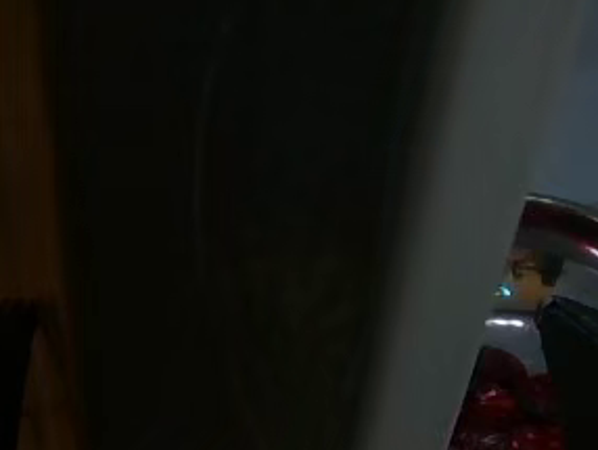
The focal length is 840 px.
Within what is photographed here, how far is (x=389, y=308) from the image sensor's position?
0.070 m

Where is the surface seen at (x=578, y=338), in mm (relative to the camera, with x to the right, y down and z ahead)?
(32, 13, 99)

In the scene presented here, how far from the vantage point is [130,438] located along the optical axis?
0.085m

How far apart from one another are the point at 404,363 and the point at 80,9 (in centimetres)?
4.0

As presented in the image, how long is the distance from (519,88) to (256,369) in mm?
34

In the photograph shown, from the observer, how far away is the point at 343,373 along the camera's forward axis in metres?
0.074

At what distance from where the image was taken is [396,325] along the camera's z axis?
2.79 inches

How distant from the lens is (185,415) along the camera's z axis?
0.270 ft

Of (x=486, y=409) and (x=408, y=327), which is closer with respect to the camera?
(x=408, y=327)

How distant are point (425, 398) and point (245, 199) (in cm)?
2.4

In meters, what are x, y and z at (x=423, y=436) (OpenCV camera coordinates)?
(0.011, 0.020, 0.078)

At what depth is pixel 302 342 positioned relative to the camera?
0.244 feet

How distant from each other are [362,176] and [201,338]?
2.3cm

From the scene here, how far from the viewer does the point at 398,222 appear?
67 mm

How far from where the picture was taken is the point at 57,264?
0.260 ft

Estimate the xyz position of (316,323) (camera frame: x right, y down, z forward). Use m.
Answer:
(0.001, 0.009, 0.073)

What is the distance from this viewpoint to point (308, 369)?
0.075m

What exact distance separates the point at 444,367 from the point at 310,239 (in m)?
0.017

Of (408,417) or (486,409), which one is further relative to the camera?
(486,409)

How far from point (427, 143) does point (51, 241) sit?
0.037 m
